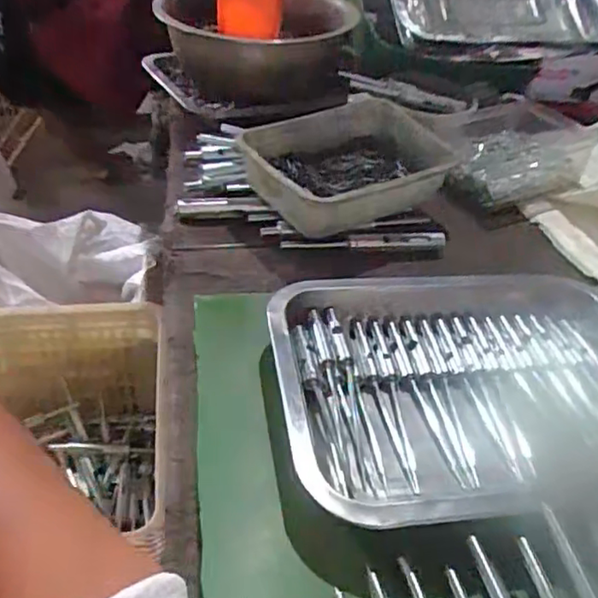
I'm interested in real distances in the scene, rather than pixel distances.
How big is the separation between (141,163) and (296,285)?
1.517m

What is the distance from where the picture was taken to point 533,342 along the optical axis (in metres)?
0.446

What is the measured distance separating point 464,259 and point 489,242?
0.153ft

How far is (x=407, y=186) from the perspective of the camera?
0.516 m

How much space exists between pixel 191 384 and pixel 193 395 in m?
0.010

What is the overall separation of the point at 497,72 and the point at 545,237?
0.974 feet

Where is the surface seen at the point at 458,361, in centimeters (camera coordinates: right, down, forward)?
(11.0, 4.3, 42.7)

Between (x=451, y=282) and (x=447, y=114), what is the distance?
0.291 metres

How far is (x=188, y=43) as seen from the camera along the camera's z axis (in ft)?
2.205

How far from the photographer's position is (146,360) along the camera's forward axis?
3.041 ft

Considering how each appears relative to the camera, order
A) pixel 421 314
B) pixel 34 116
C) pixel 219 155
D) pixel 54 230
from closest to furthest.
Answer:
1. pixel 421 314
2. pixel 219 155
3. pixel 54 230
4. pixel 34 116

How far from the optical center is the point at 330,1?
0.766m

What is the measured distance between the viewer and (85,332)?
2.913ft

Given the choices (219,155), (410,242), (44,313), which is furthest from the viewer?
(44,313)

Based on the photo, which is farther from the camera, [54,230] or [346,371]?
[54,230]

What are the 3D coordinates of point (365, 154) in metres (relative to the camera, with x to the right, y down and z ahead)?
(0.066, -0.145, 0.613)

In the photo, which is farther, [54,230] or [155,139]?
[155,139]

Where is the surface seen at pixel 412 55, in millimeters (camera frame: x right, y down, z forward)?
(138, -297, 743)

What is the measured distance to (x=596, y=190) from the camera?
57.3 cm

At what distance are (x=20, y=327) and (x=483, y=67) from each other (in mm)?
722

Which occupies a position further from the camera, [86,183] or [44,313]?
[86,183]

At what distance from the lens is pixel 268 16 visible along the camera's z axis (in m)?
0.770

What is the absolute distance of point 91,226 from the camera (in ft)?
3.724
